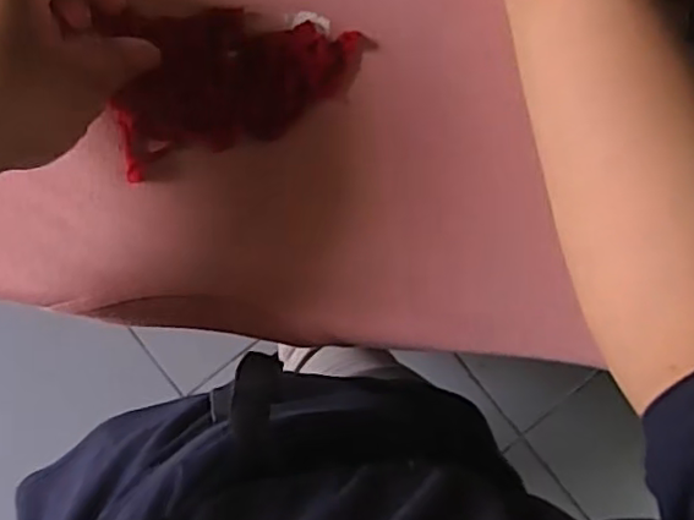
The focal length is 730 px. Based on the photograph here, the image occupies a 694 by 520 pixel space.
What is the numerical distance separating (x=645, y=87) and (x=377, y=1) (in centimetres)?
11.5

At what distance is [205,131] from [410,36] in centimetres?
9.7

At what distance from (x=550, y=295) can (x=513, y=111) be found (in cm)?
7.8

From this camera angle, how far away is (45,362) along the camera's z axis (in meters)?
1.437

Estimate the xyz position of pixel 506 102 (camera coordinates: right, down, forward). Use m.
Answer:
(0.066, -0.066, 0.318)

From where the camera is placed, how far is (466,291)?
1.029ft

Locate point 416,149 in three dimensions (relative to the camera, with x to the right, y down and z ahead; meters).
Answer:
(0.029, -0.047, 0.319)

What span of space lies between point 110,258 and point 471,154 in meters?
0.158

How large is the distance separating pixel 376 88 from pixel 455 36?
40 mm

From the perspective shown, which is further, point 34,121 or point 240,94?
point 240,94

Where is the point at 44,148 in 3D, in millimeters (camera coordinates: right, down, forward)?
(-107, -40, 252)

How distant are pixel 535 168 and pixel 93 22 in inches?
7.67

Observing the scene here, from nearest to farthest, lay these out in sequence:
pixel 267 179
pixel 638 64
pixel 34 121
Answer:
pixel 34 121
pixel 638 64
pixel 267 179

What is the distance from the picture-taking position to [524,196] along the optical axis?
315mm

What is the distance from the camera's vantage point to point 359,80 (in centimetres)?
32.0

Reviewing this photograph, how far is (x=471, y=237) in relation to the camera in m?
0.317

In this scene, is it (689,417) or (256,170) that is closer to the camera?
(689,417)

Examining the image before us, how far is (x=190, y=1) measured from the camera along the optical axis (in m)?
0.314

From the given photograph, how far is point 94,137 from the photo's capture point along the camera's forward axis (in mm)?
303

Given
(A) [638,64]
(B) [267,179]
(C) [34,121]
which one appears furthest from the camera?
(B) [267,179]

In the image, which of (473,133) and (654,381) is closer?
(654,381)

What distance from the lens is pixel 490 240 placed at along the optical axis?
1.038 ft

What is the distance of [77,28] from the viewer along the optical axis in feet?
0.994
